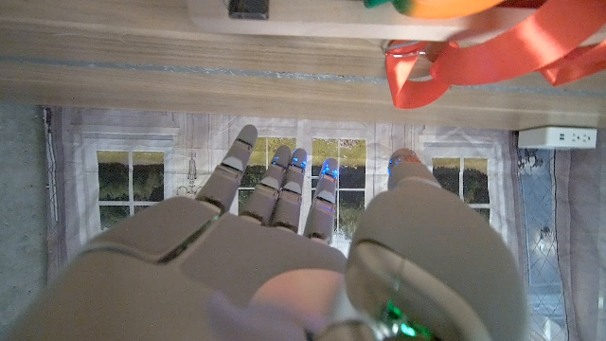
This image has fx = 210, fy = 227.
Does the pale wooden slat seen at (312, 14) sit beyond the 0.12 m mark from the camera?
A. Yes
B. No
A
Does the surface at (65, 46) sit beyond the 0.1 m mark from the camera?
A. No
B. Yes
B
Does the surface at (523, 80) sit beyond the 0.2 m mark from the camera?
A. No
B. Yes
B
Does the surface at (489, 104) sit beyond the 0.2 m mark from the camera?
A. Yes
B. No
A
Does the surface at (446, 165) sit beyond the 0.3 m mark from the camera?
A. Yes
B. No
A
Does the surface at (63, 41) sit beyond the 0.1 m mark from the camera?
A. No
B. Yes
B
